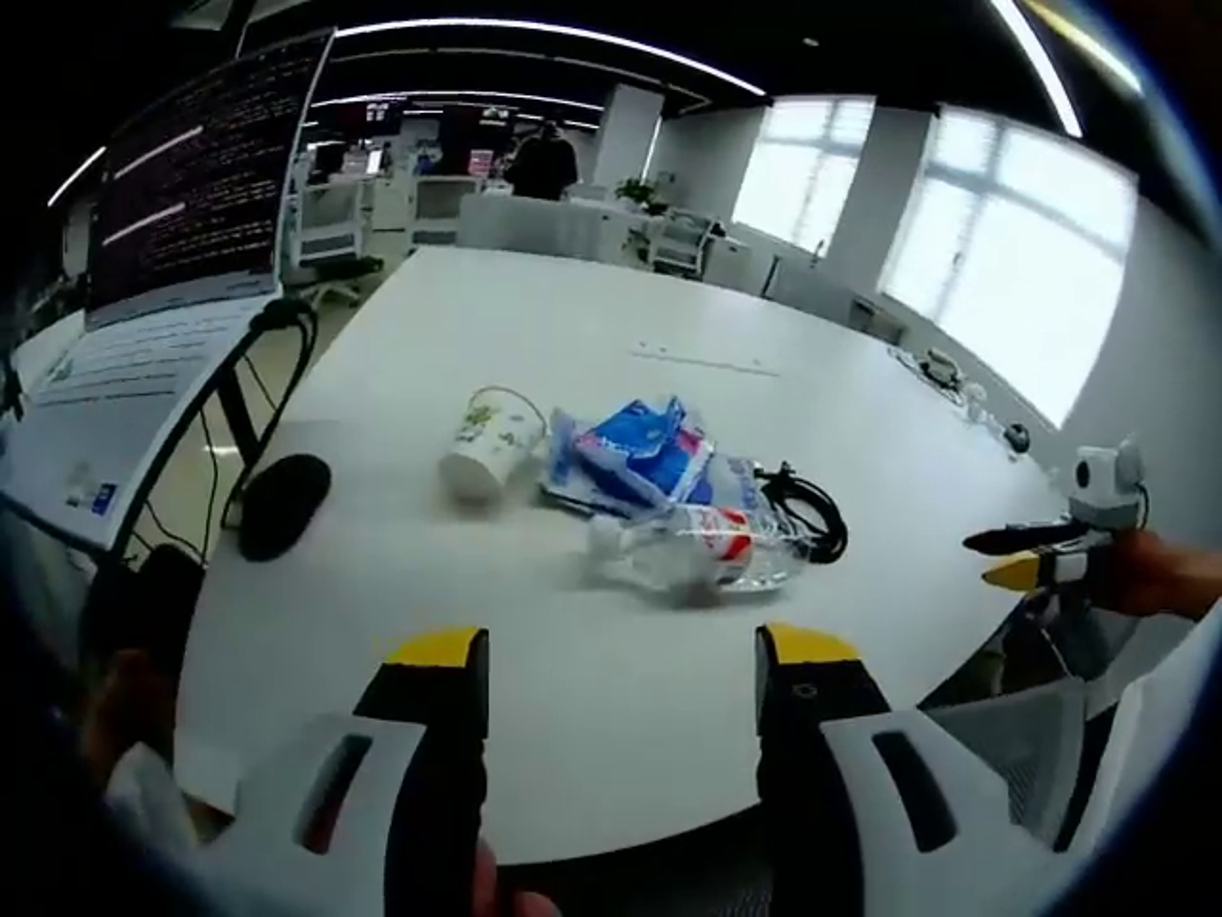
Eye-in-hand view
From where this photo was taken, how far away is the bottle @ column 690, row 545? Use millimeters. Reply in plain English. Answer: The bottle @ column 690, row 545 is at a depth of 265 mm.
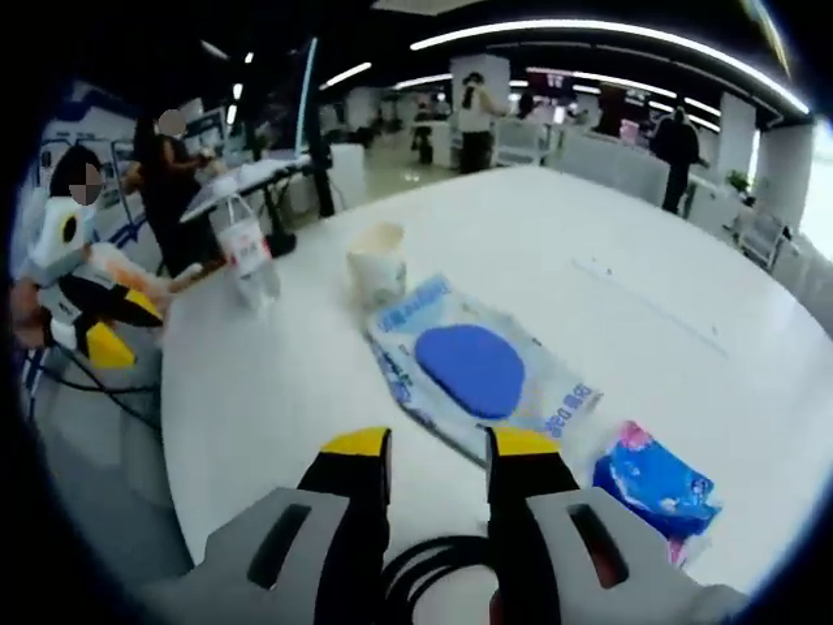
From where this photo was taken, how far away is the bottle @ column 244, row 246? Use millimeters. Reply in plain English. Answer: The bottle @ column 244, row 246 is at a depth of 263 mm.
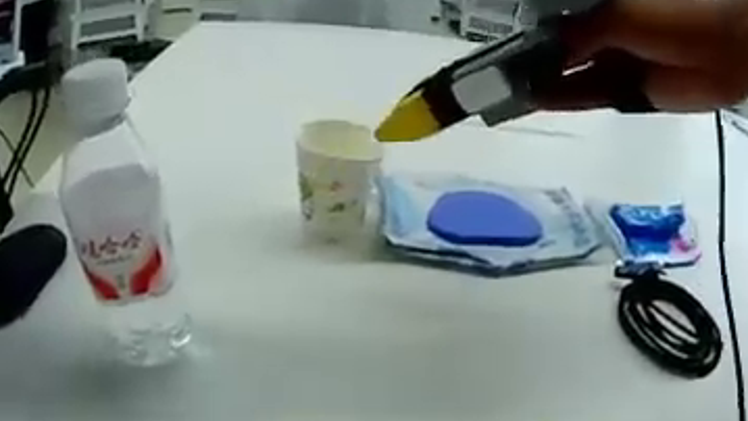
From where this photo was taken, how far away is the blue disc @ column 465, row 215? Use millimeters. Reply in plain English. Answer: The blue disc @ column 465, row 215 is at a depth of 398 mm.
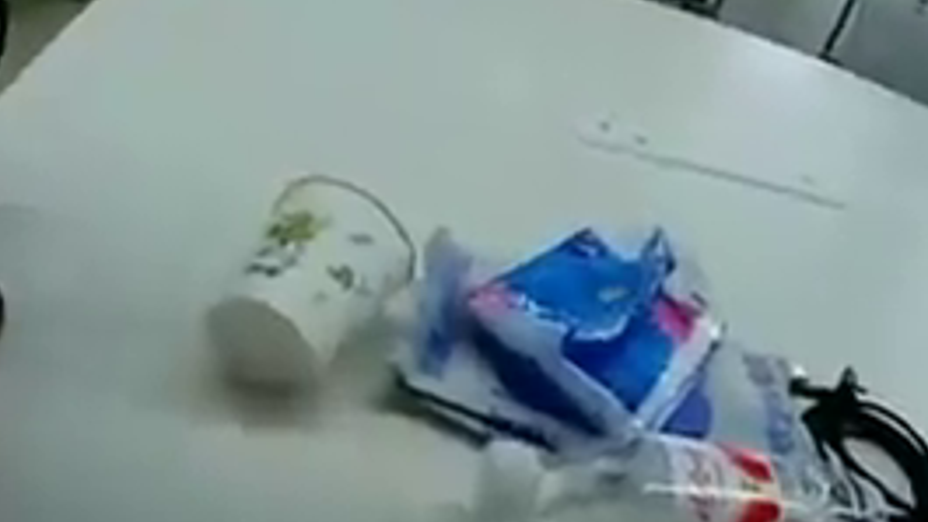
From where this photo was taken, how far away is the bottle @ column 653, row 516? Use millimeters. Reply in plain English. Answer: The bottle @ column 653, row 516 is at a depth of 258 mm.
